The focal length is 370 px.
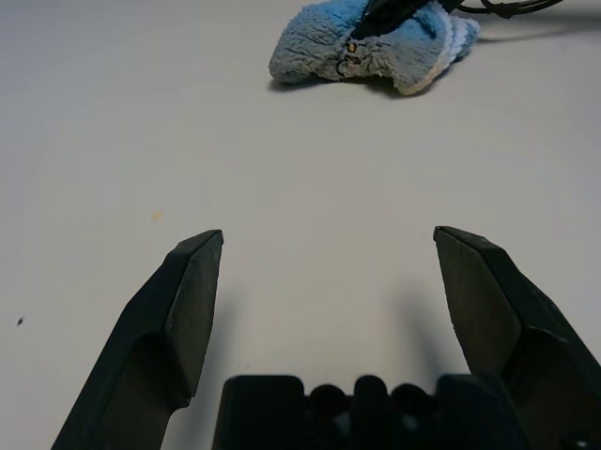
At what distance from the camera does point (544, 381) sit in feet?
0.26

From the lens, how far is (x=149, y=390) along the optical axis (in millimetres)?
78

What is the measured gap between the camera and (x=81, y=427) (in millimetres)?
61

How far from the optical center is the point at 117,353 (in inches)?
2.78

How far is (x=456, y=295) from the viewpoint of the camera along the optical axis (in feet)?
0.36

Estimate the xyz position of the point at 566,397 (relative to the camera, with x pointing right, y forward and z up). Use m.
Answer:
(0.052, 0.072, -0.033)

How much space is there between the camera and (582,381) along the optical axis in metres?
0.07

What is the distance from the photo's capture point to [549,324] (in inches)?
3.07

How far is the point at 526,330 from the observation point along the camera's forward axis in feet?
0.26

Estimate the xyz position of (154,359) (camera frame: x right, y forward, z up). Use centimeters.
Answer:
(-3.1, 7.9, -2.8)

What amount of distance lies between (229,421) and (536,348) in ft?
0.21

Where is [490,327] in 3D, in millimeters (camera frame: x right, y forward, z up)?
(48, 92, -25)

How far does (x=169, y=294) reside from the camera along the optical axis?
0.09 metres
